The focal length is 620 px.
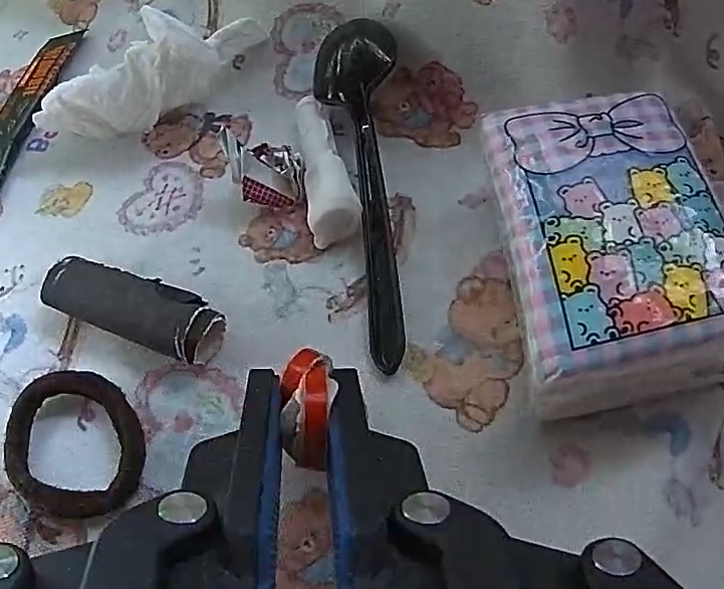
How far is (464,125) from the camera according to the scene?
0.605 feet

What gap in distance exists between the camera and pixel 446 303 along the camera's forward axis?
0.504 ft

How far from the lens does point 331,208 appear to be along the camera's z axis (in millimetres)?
157

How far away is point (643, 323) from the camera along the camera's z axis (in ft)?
0.369

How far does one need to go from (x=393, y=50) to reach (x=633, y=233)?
9.4 centimetres

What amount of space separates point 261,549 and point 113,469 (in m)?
0.072

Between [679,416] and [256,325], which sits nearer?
[679,416]

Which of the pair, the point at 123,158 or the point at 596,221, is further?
the point at 123,158

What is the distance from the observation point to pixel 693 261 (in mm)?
116

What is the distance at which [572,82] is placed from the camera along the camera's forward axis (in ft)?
0.534

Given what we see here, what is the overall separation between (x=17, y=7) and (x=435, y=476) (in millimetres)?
256

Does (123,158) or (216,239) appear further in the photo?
(123,158)

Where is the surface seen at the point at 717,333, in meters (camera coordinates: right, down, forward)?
(0.071, 0.009, 0.108)

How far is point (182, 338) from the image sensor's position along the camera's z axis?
0.449ft

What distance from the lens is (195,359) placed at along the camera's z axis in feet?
0.469

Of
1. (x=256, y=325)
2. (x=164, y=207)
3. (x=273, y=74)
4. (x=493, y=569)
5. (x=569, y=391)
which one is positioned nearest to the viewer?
(x=493, y=569)

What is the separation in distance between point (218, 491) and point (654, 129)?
4.90 inches

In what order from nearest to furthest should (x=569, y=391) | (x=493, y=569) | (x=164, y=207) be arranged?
(x=493, y=569)
(x=569, y=391)
(x=164, y=207)

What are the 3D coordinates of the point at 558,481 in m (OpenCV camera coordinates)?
(0.043, 0.041, 0.125)

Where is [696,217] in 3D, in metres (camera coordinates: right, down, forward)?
(0.074, -0.015, 0.120)

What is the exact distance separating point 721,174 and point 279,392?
5.12 inches

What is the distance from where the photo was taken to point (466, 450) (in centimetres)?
13.3

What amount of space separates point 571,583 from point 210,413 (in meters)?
0.093
